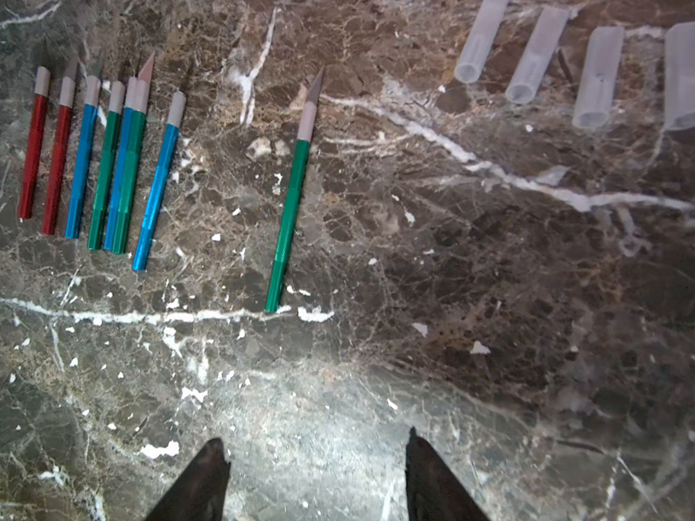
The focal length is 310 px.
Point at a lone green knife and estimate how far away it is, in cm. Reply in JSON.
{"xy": [291, 200], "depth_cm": 18.3}
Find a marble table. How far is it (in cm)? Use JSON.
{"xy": [497, 326], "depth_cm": 15.1}
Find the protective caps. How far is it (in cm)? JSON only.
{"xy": [598, 76], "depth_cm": 13.7}
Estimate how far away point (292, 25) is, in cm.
19.3
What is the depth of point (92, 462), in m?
0.22
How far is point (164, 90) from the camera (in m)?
0.22
